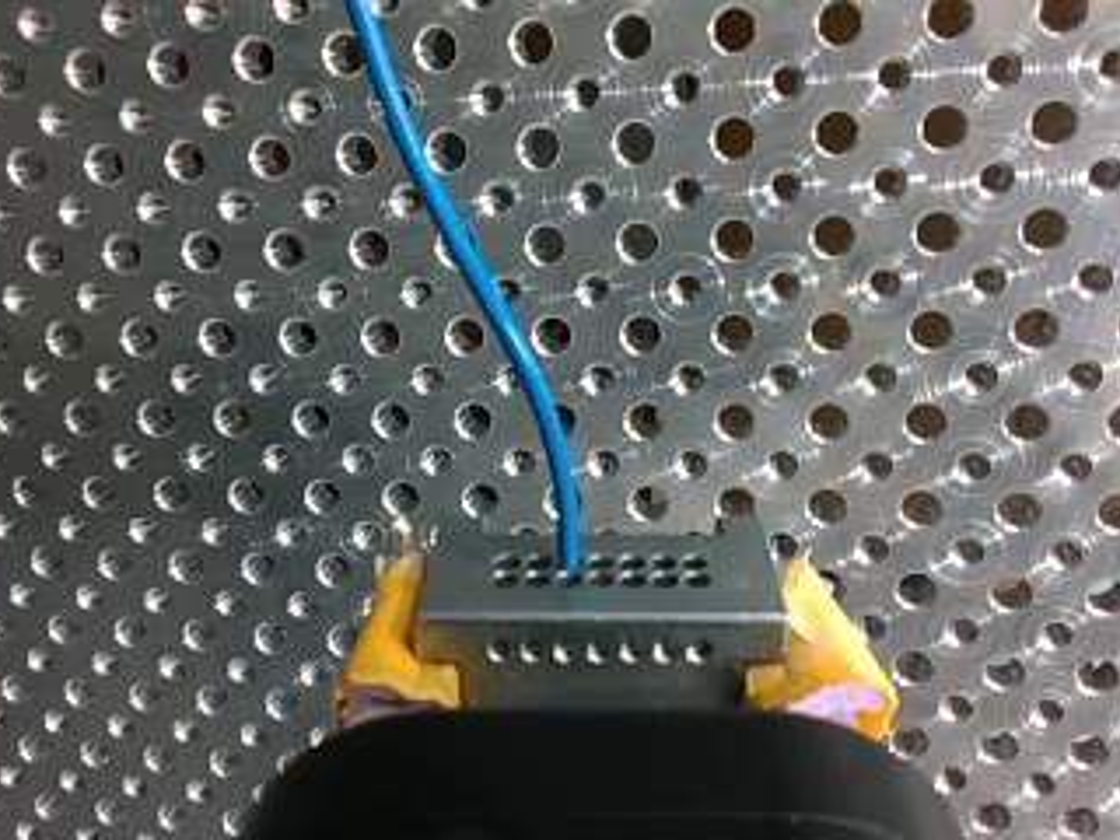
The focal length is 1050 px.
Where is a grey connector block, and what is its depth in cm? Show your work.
Pixel: (635, 631)
Edges: (421, 612), (785, 612)
Span in the image = 785 - 421 = 364 px
Actual span ≈ 4.2 cm
Distance from the camera = focal length × actual span / span in the image = 1050 × 4.2 / 364 = 12.1 cm
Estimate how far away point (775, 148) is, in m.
0.212
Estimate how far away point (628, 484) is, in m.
0.243
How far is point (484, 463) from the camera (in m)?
0.248
